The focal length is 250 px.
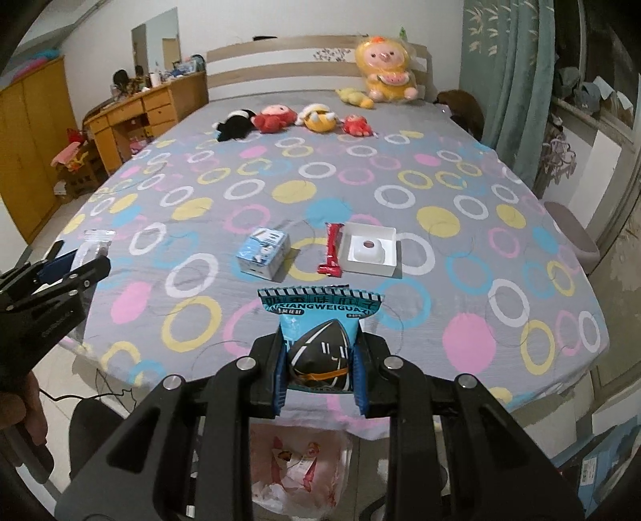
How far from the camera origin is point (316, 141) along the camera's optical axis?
2.759 feet

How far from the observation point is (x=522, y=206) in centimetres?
56.1

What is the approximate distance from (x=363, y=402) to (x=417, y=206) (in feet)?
1.829

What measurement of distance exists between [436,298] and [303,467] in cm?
57.0

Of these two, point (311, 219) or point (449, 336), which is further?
point (311, 219)

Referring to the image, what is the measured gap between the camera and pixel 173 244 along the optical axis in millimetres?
470

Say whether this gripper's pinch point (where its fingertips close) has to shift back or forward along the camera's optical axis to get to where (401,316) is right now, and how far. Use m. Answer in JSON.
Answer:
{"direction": "forward", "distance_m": 0.226}

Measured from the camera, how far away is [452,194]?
0.594 metres

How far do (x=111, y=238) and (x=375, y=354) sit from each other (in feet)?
2.390

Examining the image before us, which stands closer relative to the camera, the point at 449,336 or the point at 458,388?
the point at 458,388

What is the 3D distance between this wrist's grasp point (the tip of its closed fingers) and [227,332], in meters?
0.260

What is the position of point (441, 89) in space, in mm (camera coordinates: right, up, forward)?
(984, 1360, 1476)

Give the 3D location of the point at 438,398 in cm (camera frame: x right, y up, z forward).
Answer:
(3.7, -4.4, 6.1)

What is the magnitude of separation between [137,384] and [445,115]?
6.053 feet

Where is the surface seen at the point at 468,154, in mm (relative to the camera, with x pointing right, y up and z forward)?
(598, 416, 804)

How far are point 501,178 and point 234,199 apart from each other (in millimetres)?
881

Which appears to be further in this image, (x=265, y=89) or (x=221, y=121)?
(x=265, y=89)

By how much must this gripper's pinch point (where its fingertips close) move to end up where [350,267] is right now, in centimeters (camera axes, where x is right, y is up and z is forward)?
(5.0, 1.9, 28.3)

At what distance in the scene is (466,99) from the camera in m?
1.204

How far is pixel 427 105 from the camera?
4.547ft

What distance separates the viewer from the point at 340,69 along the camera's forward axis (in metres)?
1.460

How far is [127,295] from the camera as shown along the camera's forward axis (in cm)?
37.4

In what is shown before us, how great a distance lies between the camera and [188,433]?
50mm

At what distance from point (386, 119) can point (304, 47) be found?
1.016 meters

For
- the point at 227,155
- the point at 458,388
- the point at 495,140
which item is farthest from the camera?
the point at 495,140

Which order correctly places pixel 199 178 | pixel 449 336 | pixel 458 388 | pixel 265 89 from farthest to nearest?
pixel 265 89 > pixel 199 178 > pixel 449 336 > pixel 458 388

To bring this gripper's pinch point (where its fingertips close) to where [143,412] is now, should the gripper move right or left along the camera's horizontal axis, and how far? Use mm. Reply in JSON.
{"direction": "left", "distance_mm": 51}
